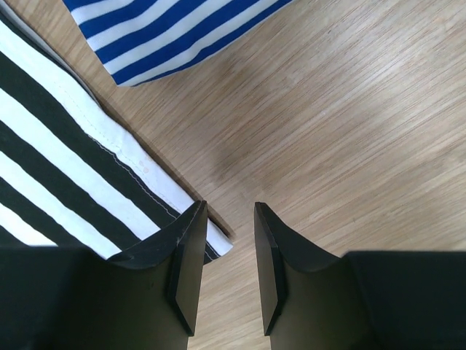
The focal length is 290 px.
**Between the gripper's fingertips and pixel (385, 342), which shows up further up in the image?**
The gripper's fingertips.

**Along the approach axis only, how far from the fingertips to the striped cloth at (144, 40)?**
About 28 millimeters.

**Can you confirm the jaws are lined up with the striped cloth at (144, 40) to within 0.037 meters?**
No

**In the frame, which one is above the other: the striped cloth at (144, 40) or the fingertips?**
The striped cloth at (144, 40).

